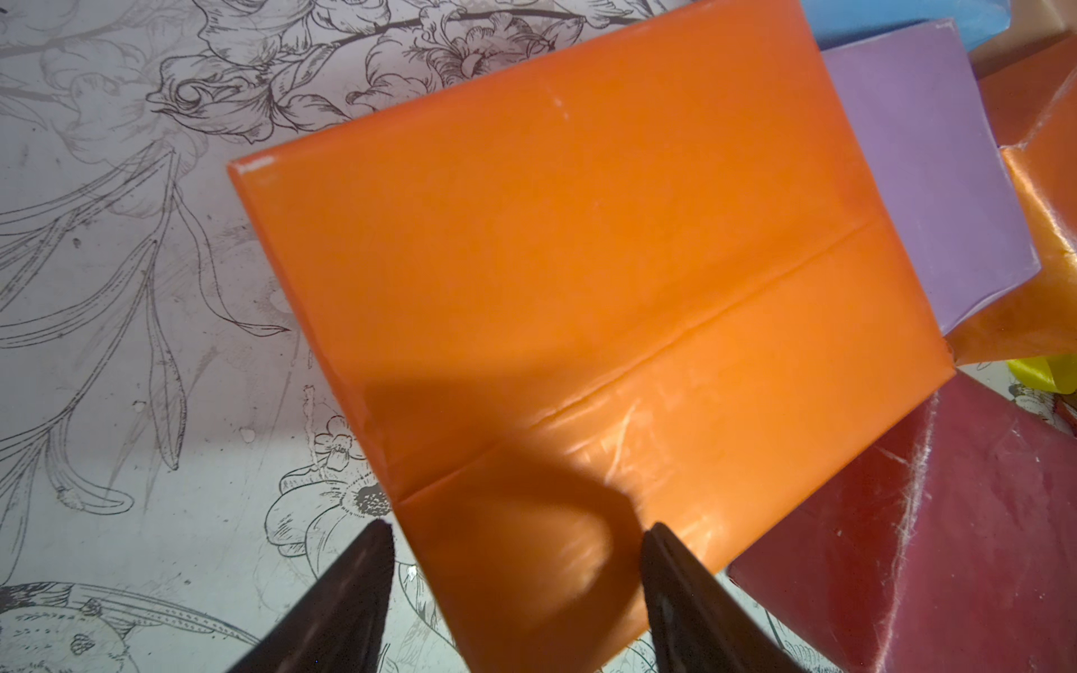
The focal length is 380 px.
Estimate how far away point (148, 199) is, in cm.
17.1
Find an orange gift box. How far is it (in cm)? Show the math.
Pixel: (574, 253)
Endpoints: (506, 70), (721, 567)
Span in pixels = √((721 − 506)² + (567 − 70)²) = 542 px
Real span ≈ 13.4 cm
Distance = focal length × real span / span in pixels = 380 × 13.4 / 542 = 9.4 cm
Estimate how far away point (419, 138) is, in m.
0.090
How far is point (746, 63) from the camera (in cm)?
11.7
